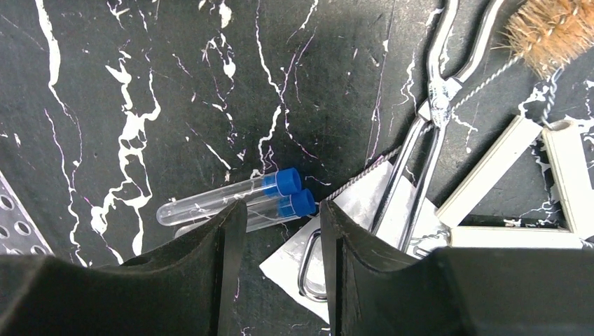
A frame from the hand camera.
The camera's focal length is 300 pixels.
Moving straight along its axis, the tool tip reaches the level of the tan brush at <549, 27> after 0.7 in.
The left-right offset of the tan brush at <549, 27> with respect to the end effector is 3.6 in to the right.
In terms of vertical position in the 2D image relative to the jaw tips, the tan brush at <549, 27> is further up.
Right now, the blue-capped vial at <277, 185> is 0.5 in from the gripper tips.
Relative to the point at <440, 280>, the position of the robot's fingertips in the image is higher.
